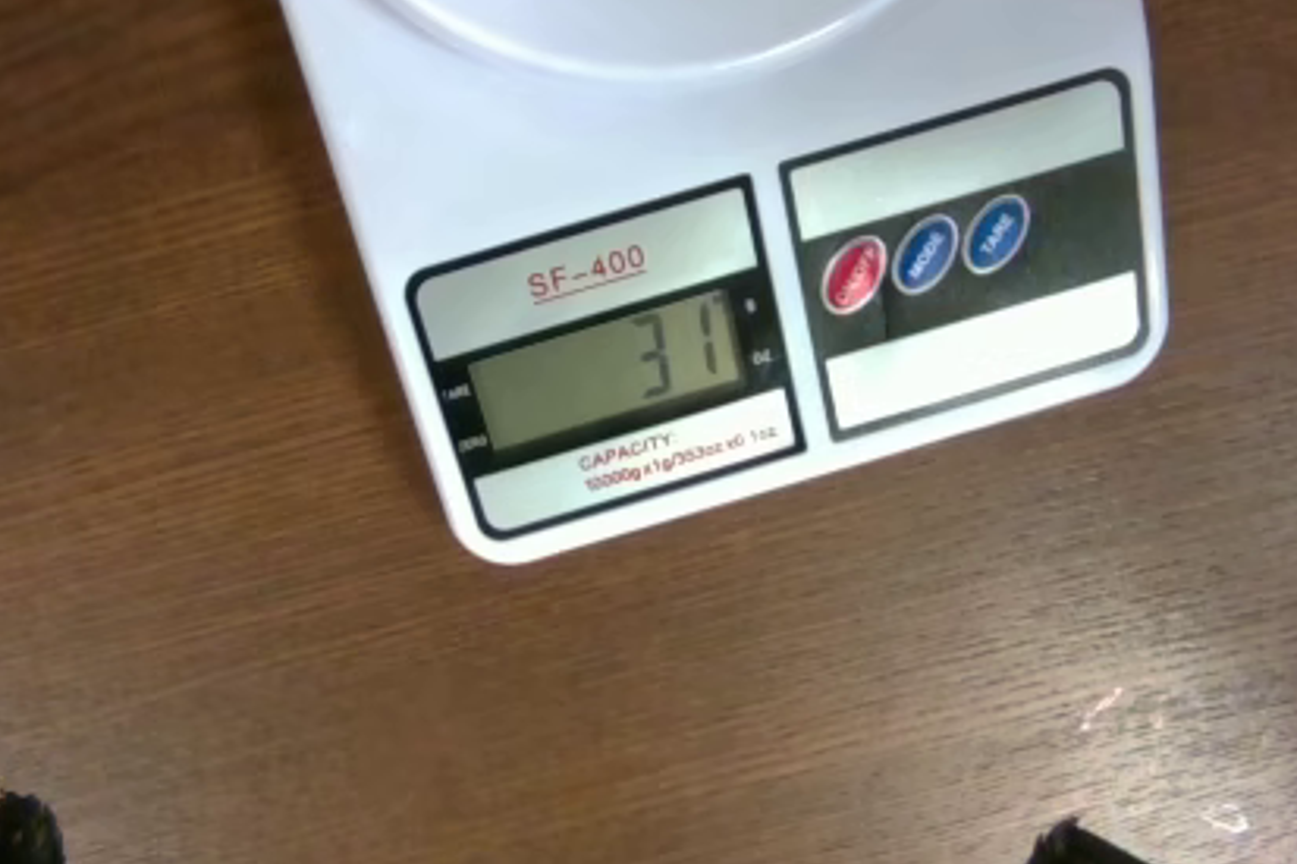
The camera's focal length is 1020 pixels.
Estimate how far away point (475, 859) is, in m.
0.238
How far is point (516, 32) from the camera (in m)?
0.178
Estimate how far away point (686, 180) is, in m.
0.189
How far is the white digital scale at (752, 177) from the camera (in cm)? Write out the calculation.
Physical size ≈ 15.7 cm
Opposite edges: (362, 254), (1163, 254)
Size in the image = 1163 − 362 = 801 px
Distance from the camera = focal length × physical size / size in the image = 1020 × 15.7 / 801 = 20.0 cm
